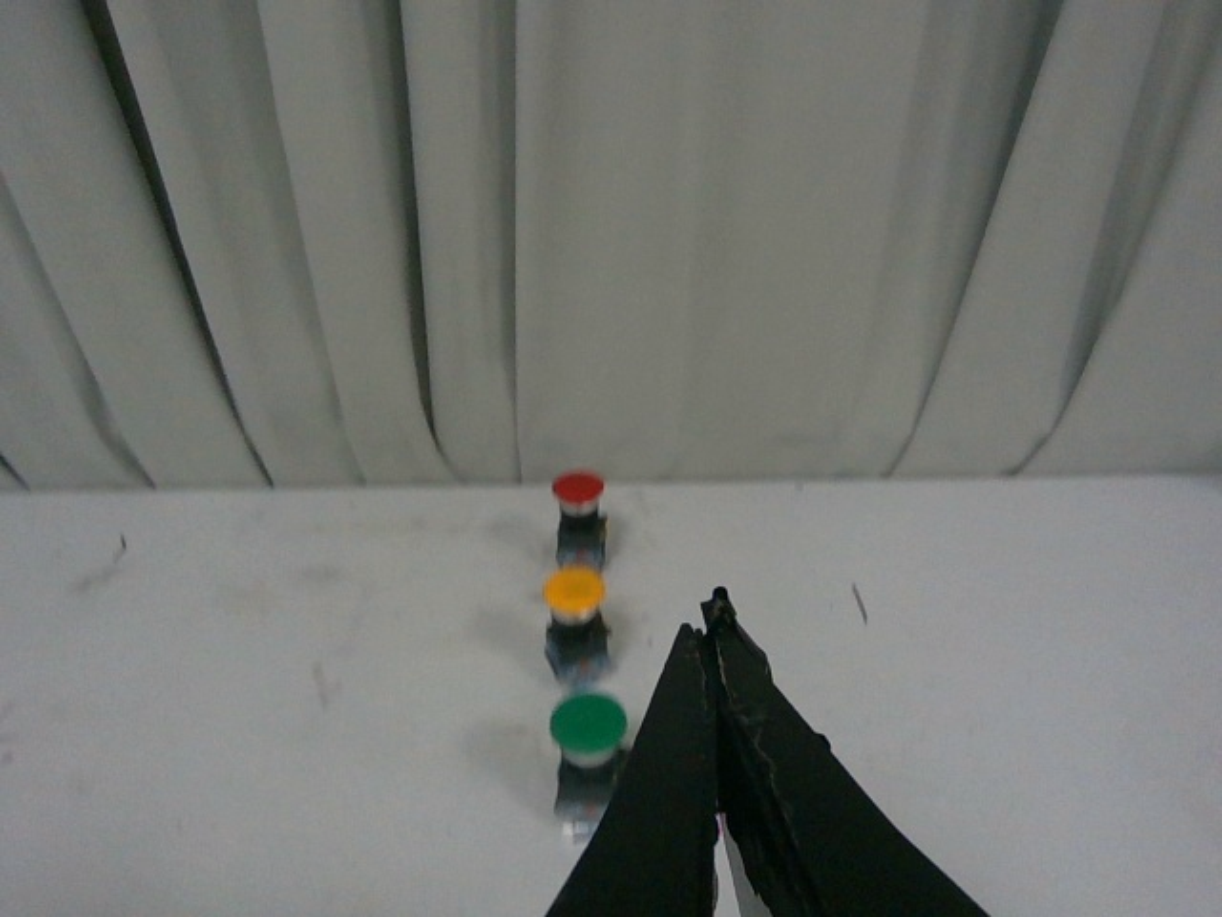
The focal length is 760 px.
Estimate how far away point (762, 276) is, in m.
0.556
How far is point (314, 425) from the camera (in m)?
0.643
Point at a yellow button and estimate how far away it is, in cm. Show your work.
Position in the image: (575, 591)
Edge pixels: (545, 591), (604, 591)
Apparent size = 604 - 545 = 59 px
Actual size ≈ 3.6 cm
Depth = focal length × actual size / apparent size = 760 × 3.6 / 59 = 46.4 cm
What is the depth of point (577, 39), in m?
0.459
